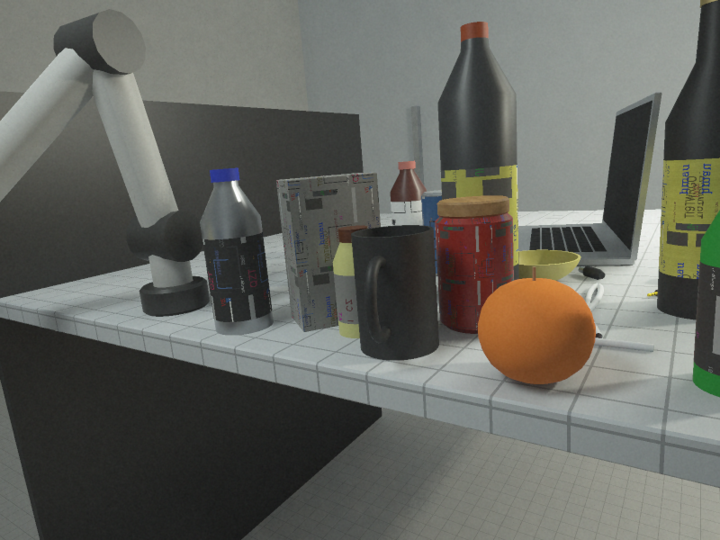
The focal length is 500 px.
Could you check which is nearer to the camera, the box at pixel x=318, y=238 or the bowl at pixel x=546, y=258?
the box
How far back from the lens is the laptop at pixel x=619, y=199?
835 mm
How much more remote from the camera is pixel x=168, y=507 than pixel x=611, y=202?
207 mm
